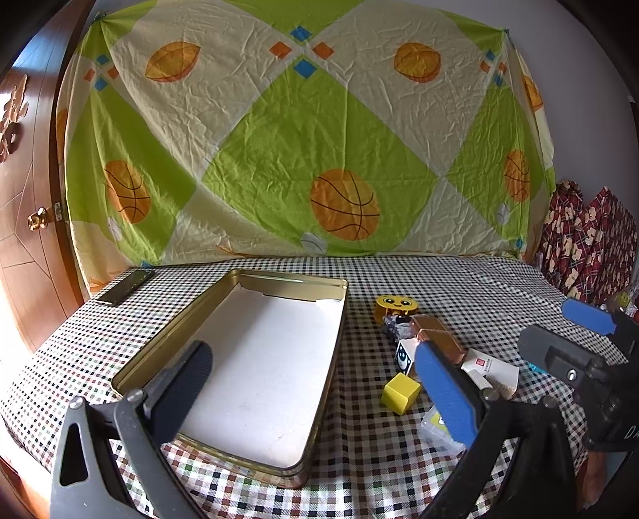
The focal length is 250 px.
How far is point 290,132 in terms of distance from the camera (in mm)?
427

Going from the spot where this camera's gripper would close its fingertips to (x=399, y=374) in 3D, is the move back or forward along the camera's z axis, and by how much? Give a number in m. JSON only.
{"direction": "forward", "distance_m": 0.087}

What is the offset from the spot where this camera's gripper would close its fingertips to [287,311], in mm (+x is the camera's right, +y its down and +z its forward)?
(-37, 23, 234)

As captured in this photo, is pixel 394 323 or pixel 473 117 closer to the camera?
pixel 394 323

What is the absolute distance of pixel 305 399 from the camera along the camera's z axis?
218 mm

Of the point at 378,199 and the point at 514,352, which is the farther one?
the point at 378,199

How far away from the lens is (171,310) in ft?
1.199

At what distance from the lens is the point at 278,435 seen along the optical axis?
17.7 cm

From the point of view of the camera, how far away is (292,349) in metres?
0.288

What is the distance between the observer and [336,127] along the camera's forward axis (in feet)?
1.415

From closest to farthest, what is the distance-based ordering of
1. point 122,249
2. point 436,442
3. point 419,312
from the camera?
1. point 436,442
2. point 419,312
3. point 122,249

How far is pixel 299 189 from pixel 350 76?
0.280m

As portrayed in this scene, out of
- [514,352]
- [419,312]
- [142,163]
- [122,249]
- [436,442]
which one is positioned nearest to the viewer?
[436,442]

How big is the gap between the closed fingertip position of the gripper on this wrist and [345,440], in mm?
124

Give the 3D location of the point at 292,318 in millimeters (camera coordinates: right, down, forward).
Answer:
(-28, 66, 349)

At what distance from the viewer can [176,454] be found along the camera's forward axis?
0.488 ft

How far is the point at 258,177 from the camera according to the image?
0.463 metres

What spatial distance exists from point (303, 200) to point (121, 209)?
1.435 feet

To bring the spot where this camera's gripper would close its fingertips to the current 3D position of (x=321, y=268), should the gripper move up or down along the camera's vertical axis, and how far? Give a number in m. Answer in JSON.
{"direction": "up", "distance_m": 0.045}

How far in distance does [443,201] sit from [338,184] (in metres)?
0.266

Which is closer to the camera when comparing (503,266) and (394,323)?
(394,323)

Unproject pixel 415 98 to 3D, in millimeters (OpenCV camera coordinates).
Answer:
(231, -392, 409)

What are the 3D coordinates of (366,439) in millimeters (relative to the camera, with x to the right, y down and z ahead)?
(49, 149, 179)

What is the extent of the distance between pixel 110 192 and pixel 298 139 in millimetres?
464

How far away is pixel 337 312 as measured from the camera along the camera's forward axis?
35.7 cm

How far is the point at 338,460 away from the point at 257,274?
0.306 metres

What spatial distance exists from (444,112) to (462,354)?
0.533 m
